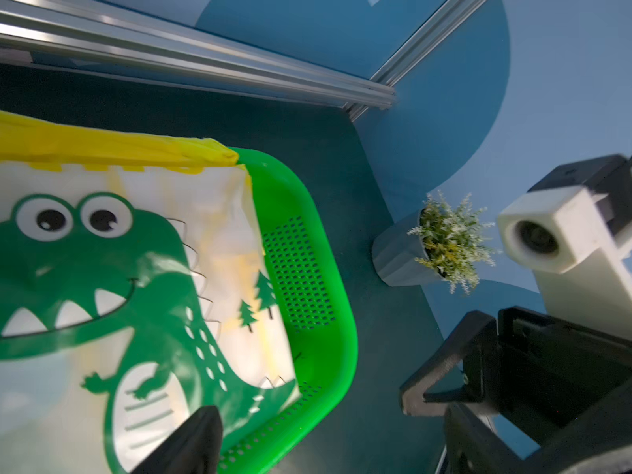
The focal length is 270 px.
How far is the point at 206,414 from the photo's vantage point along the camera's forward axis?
0.085 meters

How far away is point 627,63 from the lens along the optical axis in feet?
1.267

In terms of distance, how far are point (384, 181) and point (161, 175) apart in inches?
21.53

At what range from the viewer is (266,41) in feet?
1.304

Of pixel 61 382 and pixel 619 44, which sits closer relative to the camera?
pixel 61 382

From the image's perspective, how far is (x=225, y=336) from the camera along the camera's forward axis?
0.215 m

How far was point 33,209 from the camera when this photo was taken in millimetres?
168

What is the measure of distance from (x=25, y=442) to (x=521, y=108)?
71.1cm

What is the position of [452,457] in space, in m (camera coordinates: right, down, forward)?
(0.043, 0.065, 0.078)

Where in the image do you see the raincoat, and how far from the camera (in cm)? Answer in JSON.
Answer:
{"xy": [125, 267], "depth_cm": 18.6}

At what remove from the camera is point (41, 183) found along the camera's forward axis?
0.173 m

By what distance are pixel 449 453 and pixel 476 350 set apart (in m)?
0.098

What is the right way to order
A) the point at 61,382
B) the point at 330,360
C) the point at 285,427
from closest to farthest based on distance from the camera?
1. the point at 61,382
2. the point at 285,427
3. the point at 330,360

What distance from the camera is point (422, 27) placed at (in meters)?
0.508

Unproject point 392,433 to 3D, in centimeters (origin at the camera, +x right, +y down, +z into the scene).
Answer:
(13.1, 31.3, 43.1)

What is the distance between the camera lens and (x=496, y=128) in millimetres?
507

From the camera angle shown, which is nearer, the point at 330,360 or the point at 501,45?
the point at 330,360

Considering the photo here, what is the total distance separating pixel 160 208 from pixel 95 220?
0.124 ft
